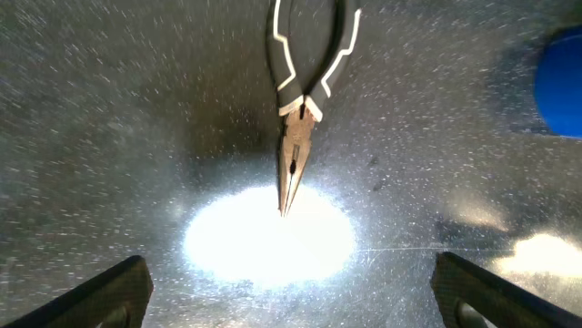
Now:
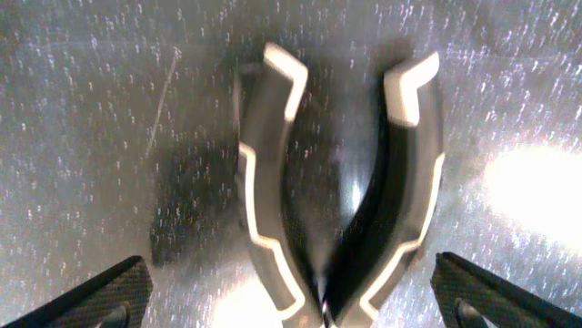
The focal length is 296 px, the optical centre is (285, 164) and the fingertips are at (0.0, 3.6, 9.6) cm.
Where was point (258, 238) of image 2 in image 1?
[277, 35]
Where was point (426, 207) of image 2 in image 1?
[351, 32]
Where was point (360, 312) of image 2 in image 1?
[322, 87]
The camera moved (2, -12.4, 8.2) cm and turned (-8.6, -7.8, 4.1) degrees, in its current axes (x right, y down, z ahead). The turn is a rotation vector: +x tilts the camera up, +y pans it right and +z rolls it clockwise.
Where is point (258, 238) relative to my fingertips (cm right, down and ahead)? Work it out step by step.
Match in image 1: (277, 35)
Lens distortion: small
With the camera's turn undone = (277, 35) rotated by (8.6, 7.8, -4.1) degrees = (307, -23)
Disparity in y = -23 - 238 = -261 px
Pixels from centre = -23 - 164 = -187 px
Depth = (focal length * move down - pixels from centre * move ahead) / disparity = (296 * (-12.4) - (-187) * 8.2) / (-261) = (-3670.4 - (-1533.4)) / (-261) = -2137 / (-261) = 8.2 cm
Right of the camera = (x - centre x) * depth / focal length = (258 - 285) * 8.2 / 296 = -0.7 cm
Down from the camera = (y - centre y) * depth / focal length = (238 - 164) * 8.2 / 296 = 2.0 cm
From the fingertips = (right, down, depth) - fingertips = (-0.7, 2.0, 8.2) - (0.0, 3.6, 9.6) = (-0.7, -1.6, -1.4) cm
If I closed now, would that point be between the fingertips? no
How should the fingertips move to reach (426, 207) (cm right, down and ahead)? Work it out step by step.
Match in image 1: (351, 32)
Lens distortion: small
With the camera's turn undone = (351, 32) rotated by (8.6, 7.8, -4.1) degrees = (390, -39)
Disparity in y = -39 - 207 = -246 px
Pixels from centre = -39 - 164 = -203 px
Depth = (focal length * move down - pixels from centre * move ahead) / disparity = (296 * (-12.4) - (-203) * 8.2) / (-246) = (-3670.4 - (-1664.6)) / (-246) = -2005.8 / (-246) = 8.2 cm
Right of the camera = (x - centre x) * depth / focal length = (426 - 285) * 8.2 / 296 = 3.9 cm
Down from the camera = (y - centre y) * depth / focal length = (207 - 164) * 8.2 / 296 = 1.2 cm
From the fingertips = (right, down, depth) - fingertips = (3.9, 1.2, 8.2) - (0.0, 3.6, 9.6) = (3.9, -2.4, -1.4) cm
If I closed now, would that point be between the fingertips? no
